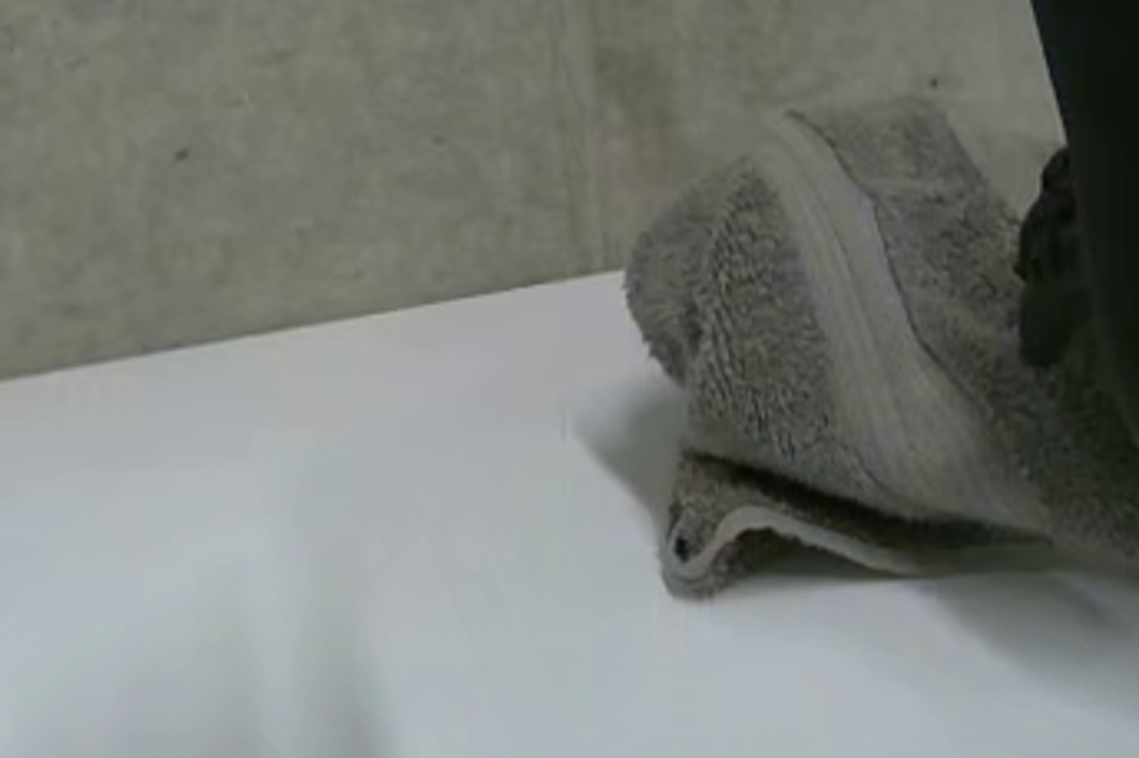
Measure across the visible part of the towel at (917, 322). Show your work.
Physical size ≈ 15.4 cm
Edges: (891, 105), (947, 571)
Apparent size = √((947 - 891)² + (571 - 105)²) = 469 px
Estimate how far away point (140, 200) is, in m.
0.655
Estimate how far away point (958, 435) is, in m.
0.347
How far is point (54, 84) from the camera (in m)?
0.633
